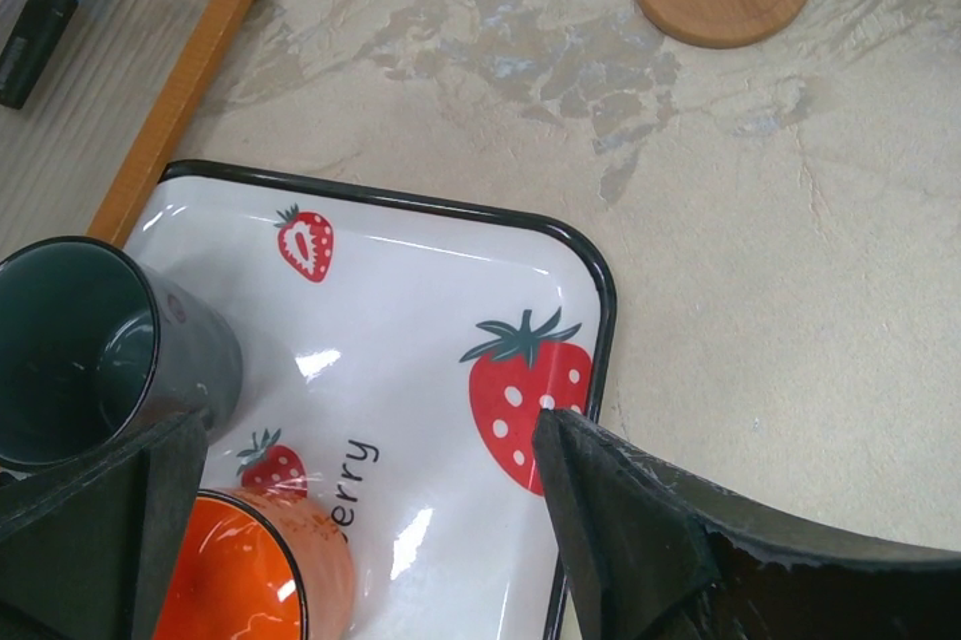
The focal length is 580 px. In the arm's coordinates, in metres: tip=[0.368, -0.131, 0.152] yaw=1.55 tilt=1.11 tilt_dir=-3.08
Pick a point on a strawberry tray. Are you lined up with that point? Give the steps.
Strawberry tray: at (418, 308)
Going straight down, the gripper lands at: (427, 454)
Gap right in the picture ≈ -0.003 m
Gap up in the picture ≈ 0.071 m
Picture right, in the arm's axes = (cos(yaw), sin(yaw)) = (cos(1.55), sin(1.55)) = (0.021, 1.000)
Picture up, in the arm's axes = (-sin(yaw), cos(yaw)) = (-1.000, 0.021)
Move = gap right × picture right + gap up × picture up = -0.003 × (0.021, 1.000) + 0.071 × (-1.000, 0.021) = (-0.071, -0.002) m
Goal = tip + move = (0.368, -0.131) + (-0.071, -0.002) = (0.297, -0.133) m
Distance to move = √((-0.071)² + (-0.002)²) = 0.071 m
Lined up (within 0.02 m)? 0.071 ≥ 0.02, so no
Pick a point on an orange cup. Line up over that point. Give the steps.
Orange cup: at (260, 589)
Going straight down, the gripper lands at: (427, 454)
Gap right in the picture ≈ -0.078 m
Gap up in the picture ≈ -0.063 m
Picture right, in the arm's axes = (cos(yaw), sin(yaw)) = (cos(1.55), sin(1.55)) = (0.021, 1.000)
Picture up, in the arm's axes = (-sin(yaw), cos(yaw)) = (-1.000, 0.021)
Move = gap right × picture right + gap up × picture up = -0.078 × (0.021, 1.000) + (-0.063) × (-1.000, 0.021) = (0.061, -0.079) m
Goal = tip + move = (0.368, -0.131) + (0.061, -0.079) = (0.429, -0.210) m
Distance to move = √(0.061² + (-0.079)²) = 0.100 m
Lined up before the move (within 0.02 m)? 0.100 ≥ 0.02, so no
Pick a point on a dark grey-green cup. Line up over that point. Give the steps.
Dark grey-green cup: at (90, 354)
Going straight down, the gripper lands at: (427, 454)
Gap right in the picture ≈ -0.168 m
Gap up in the picture ≈ 0.048 m
Picture right, in the arm's axes = (cos(yaw), sin(yaw)) = (cos(1.55), sin(1.55)) = (0.021, 1.000)
Picture up, in the arm's axes = (-sin(yaw), cos(yaw)) = (-1.000, 0.021)
Move = gap right × picture right + gap up × picture up = -0.168 × (0.021, 1.000) + 0.048 × (-1.000, 0.021) = (-0.052, -0.167) m
Goal = tip + move = (0.368, -0.131) + (-0.052, -0.167) = (0.316, -0.298) m
Distance to move = √((-0.052)² + (-0.167)²) = 0.175 m
Lined up before the move (within 0.02 m)? 0.175 ≥ 0.02, so no
